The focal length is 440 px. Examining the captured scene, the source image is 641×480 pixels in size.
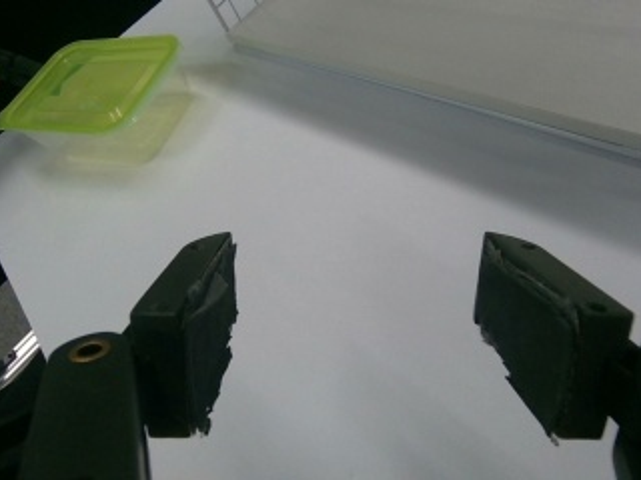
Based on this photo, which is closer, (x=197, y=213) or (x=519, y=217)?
(x=519, y=217)

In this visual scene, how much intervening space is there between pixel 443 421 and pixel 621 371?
0.387 ft

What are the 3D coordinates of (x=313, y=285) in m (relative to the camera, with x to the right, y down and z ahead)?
(-0.004, 0.024, 0.231)

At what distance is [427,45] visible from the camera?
280 mm

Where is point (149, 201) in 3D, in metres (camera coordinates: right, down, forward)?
(-0.127, -0.029, 0.323)

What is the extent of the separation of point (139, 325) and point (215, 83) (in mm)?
350

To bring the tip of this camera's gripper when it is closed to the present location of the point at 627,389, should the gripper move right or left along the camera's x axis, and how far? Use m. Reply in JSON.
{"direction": "right", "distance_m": 0.039}

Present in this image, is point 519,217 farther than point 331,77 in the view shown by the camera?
No

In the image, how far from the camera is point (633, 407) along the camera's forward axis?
0.07 meters

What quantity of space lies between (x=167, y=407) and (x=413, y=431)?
130mm

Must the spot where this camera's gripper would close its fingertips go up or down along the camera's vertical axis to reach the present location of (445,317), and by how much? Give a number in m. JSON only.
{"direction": "down", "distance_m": 0.028}

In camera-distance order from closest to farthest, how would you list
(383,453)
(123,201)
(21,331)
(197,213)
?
(383,453), (197,213), (123,201), (21,331)

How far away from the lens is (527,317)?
81 millimetres

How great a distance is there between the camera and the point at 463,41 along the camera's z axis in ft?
0.89

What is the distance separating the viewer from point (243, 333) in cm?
23.1

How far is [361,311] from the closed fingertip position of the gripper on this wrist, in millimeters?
105

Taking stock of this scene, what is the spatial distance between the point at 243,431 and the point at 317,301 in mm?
71

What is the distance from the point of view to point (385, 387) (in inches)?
7.44

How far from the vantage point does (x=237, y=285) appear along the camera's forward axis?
0.820 feet

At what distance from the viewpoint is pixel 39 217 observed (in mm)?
366

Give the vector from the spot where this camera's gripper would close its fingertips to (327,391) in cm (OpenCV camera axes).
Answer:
(-0.5, 6.2, 8.5)

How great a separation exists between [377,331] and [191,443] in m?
0.10

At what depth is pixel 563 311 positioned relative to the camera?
2.82 inches

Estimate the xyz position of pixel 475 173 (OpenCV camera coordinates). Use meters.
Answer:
(0.083, -0.036, 0.232)

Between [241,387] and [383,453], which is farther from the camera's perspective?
[241,387]

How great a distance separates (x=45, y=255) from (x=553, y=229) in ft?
1.14

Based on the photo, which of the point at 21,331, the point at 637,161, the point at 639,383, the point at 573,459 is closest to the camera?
the point at 639,383
